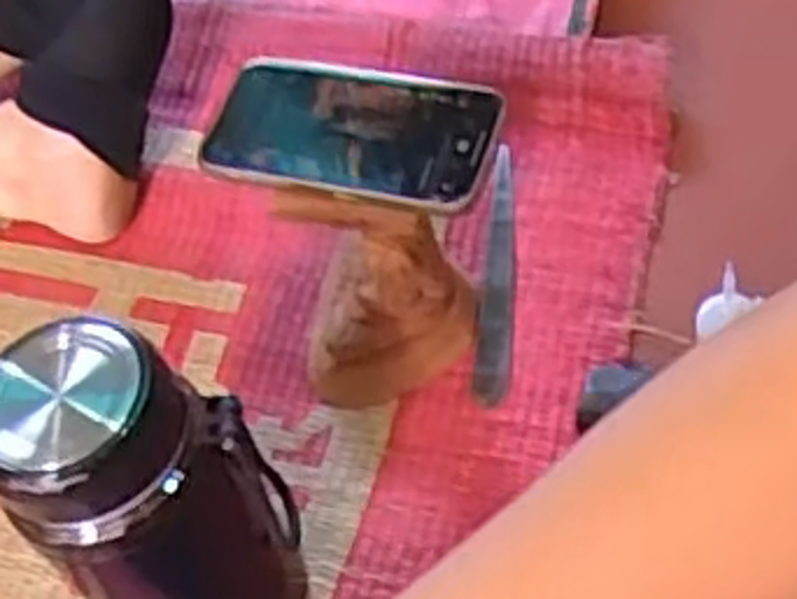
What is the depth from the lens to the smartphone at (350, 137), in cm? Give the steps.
Opposite edges: (220, 106), (493, 154)
True size parallel to the image plane ≈ 14.1 cm
Size in the image = √((493 - 220)² + (154 - 106)²) = 277 px
Focal length ≈ 1340 px
Distance = focal length · true size / size in the image = 1340 · 14.1 / 277 = 68.2 cm
